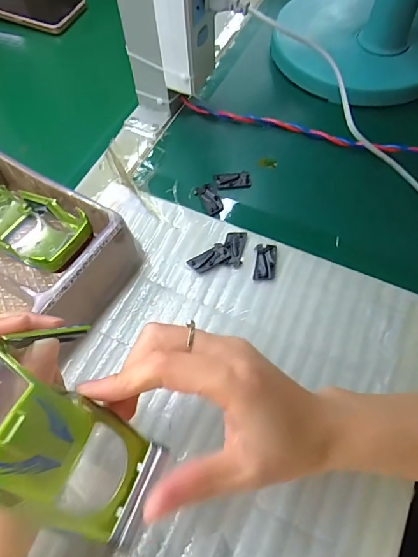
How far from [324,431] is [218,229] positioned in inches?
7.55

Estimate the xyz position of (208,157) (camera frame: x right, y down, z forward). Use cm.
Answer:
(0.0, -12.5, 40.4)

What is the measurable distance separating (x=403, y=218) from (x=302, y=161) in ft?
0.37

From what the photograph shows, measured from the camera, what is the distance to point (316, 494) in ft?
0.80

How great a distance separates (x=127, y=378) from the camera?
0.573 ft

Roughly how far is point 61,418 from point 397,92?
1.520 feet

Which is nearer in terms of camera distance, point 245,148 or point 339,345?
point 339,345

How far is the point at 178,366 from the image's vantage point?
17.6 centimetres

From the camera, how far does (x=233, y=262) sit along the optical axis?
1.060 feet

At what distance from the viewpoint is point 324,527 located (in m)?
0.24

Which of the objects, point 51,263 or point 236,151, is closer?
point 51,263

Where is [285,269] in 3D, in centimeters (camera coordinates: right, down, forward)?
(6.2, -0.7, 31.9)

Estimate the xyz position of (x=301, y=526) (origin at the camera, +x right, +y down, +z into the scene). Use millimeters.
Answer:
(56, 151, 238)

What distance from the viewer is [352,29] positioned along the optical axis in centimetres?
42.2

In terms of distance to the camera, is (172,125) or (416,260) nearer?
(416,260)

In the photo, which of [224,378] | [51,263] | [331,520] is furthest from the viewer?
[51,263]

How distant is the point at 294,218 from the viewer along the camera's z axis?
15.83 inches

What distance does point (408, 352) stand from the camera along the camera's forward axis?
28.8 centimetres

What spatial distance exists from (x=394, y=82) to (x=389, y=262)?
0.21 meters

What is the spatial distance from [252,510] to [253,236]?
20.2cm

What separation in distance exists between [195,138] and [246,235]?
137 millimetres

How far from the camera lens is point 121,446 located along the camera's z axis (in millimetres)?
174

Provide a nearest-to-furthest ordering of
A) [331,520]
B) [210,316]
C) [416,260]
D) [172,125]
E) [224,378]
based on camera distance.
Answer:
[224,378] < [331,520] < [210,316] < [416,260] < [172,125]
